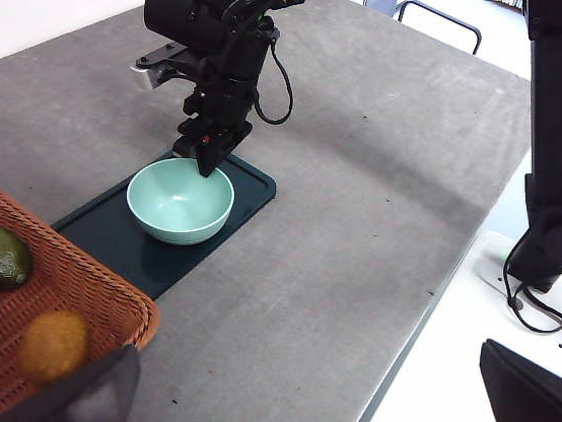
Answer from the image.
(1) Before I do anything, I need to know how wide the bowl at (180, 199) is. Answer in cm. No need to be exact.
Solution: 13 cm.
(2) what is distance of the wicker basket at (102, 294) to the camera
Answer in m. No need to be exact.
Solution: 0.46 m.
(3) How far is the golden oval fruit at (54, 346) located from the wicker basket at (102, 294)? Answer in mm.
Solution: 67 mm.
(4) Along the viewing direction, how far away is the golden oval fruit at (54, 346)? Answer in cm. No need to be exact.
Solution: 41 cm.
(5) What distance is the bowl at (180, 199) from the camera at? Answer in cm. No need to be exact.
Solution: 60 cm.
